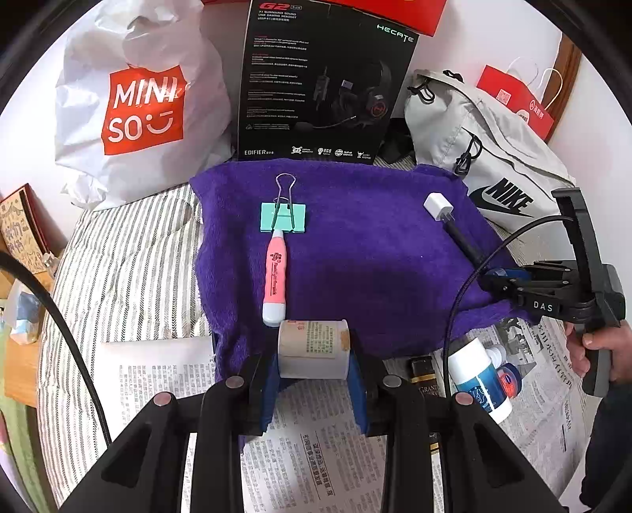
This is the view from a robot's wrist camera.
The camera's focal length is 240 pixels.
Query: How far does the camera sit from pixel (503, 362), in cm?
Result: 16.3 cm
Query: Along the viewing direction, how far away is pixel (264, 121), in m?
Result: 0.256 m
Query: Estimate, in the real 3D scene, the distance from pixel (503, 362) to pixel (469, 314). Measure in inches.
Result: 2.8 in
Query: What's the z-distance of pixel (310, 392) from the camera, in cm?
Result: 15.1 cm
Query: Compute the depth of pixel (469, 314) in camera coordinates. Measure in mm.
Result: 163 mm
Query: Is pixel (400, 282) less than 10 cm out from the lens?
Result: no
